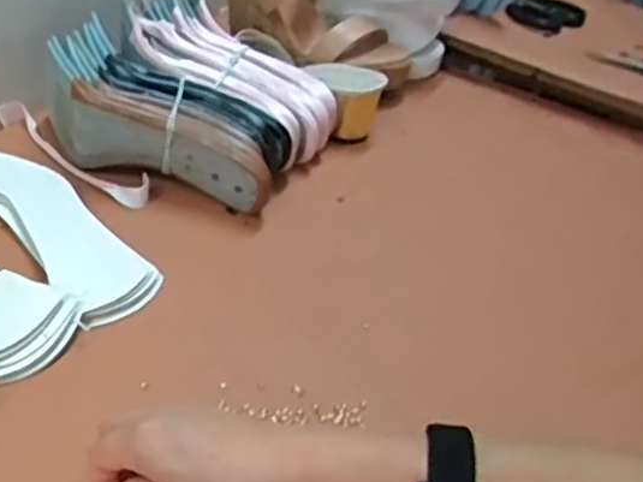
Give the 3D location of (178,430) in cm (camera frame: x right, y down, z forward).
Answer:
(-7.3, 9.7, 37.8)

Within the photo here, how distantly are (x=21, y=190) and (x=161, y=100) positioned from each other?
0.447 feet

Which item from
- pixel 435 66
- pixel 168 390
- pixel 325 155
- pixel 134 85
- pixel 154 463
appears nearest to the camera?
pixel 154 463

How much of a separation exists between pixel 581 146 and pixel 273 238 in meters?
0.340

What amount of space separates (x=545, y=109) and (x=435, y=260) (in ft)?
0.787

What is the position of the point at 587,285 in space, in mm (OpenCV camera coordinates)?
(219, 41, 697)

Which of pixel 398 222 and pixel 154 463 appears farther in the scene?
pixel 398 222

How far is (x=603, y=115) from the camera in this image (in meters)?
0.813

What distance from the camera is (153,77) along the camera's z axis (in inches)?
25.56

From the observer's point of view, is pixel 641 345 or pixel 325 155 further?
pixel 325 155

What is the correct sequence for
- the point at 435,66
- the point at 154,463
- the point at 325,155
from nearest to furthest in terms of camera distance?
the point at 154,463, the point at 325,155, the point at 435,66

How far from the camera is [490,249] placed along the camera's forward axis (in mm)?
710

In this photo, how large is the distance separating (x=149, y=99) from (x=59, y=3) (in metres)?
0.168

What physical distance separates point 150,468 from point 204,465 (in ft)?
0.093

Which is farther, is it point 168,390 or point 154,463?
point 168,390

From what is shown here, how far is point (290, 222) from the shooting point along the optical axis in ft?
2.130

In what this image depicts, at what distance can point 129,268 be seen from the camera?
21.70 inches

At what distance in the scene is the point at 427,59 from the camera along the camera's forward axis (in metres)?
0.862

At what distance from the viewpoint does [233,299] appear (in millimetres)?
608

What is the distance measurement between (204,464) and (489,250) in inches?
16.13

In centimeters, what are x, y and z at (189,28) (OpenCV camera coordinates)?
(-12.3, -19.2, 71.8)

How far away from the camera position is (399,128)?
78.5 centimetres

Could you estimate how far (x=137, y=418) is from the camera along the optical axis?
39.3 cm
